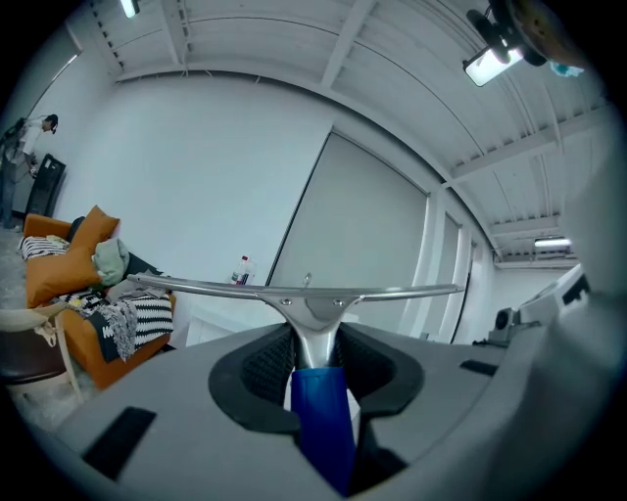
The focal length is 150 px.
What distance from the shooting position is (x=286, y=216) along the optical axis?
106.5 centimetres

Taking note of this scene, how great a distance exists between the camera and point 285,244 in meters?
1.227

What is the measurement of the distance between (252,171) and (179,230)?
70.1cm

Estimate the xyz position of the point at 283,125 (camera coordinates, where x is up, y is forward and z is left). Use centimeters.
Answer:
(114.1, 110.4, 26.3)

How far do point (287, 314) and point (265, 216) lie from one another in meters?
1.019

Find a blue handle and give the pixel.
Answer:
(320,421)

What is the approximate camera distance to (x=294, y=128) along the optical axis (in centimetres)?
112.8

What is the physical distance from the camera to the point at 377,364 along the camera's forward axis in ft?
0.203

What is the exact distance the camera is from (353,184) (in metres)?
1.418

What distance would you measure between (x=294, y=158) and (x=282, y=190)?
1.064 ft

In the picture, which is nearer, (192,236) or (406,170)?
(192,236)

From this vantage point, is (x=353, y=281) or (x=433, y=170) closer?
(x=353, y=281)

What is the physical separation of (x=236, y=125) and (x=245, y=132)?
0.130 metres

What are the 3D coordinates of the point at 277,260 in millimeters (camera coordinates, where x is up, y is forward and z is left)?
(-88, 1200, 287)

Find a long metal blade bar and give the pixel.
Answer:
[295,288]

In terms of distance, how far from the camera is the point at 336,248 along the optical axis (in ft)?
4.374

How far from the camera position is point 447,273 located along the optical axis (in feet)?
5.832

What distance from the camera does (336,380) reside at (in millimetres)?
73

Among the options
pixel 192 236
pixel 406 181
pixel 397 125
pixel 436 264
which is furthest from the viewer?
pixel 406 181
